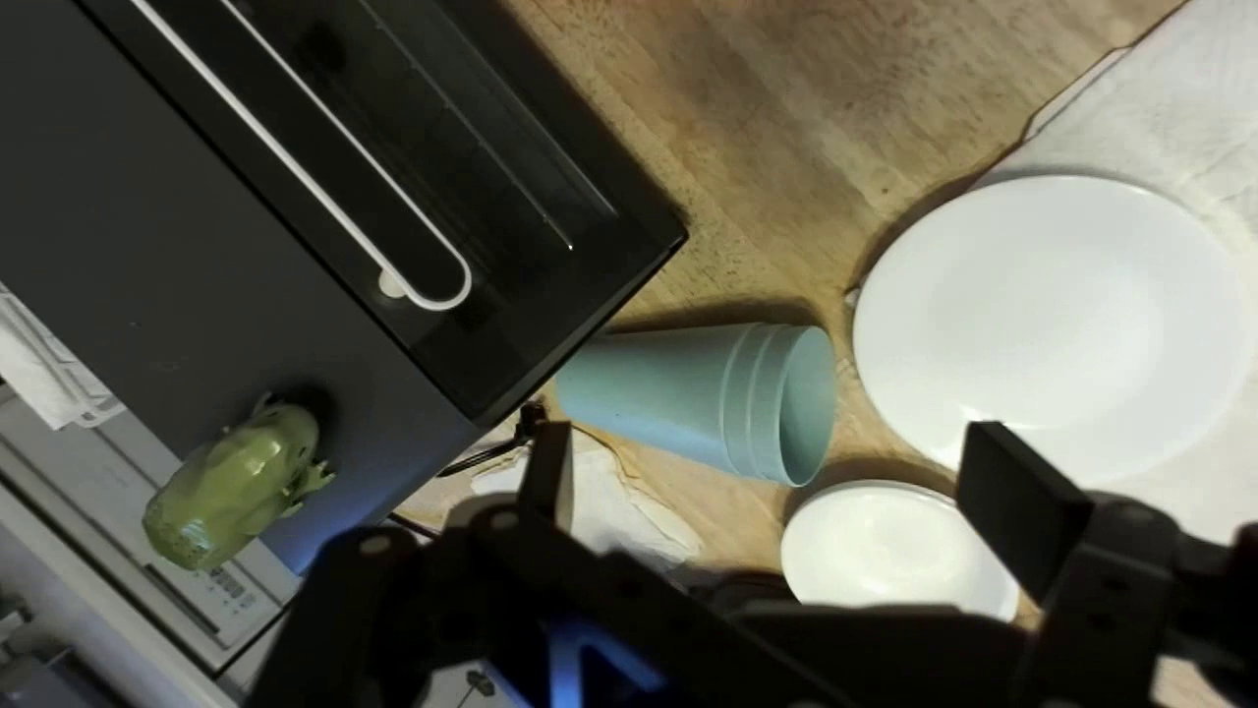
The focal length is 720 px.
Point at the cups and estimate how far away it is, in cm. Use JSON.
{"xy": [668, 399], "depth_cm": 40.0}
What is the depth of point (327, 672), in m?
0.083
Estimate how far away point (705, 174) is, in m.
0.409
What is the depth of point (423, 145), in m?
0.337
